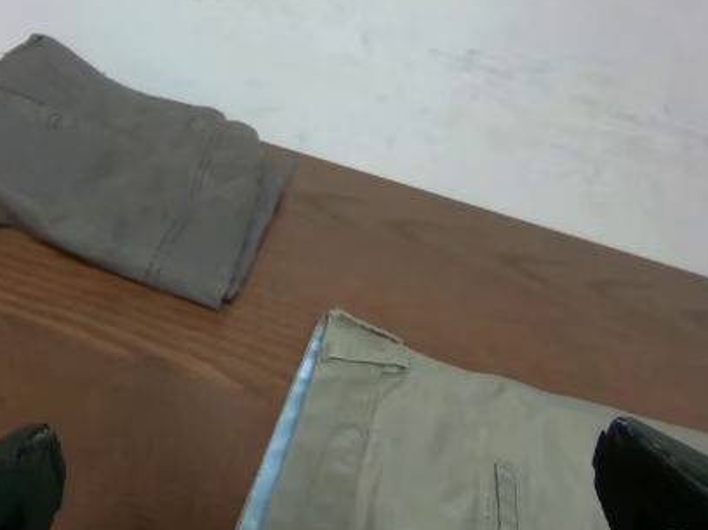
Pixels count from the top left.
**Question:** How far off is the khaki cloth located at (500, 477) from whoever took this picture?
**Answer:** about 31.1 cm

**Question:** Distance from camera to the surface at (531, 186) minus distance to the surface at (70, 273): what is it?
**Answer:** about 25.6 cm

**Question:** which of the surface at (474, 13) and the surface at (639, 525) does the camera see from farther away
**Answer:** the surface at (474, 13)

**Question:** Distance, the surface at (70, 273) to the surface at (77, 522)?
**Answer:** about 16.9 cm

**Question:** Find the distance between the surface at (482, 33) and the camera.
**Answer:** about 52.9 cm

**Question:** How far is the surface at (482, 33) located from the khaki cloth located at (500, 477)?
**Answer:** about 39.9 cm

